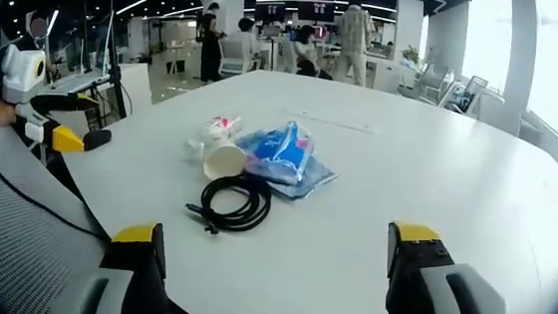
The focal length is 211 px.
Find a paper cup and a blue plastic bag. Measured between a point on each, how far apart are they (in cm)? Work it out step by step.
Paper cup: pixel (224, 163), depth: about 35.5 cm
Blue plastic bag: pixel (282, 158), depth: about 34.7 cm
Difference in the image plane: about 10.2 cm
Depth difference = 35.5 - 34.7 = 0.8 cm
Distance = sqrt(difference in the image plane^2 + depth difference^2) = sqrt(10.2^2 + 0.8^2) = 10.2 cm
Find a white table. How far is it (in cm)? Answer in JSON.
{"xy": [431, 160], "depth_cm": 43.5}
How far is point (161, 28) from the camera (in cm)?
487.8
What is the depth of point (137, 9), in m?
4.528
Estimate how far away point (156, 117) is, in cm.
59.4
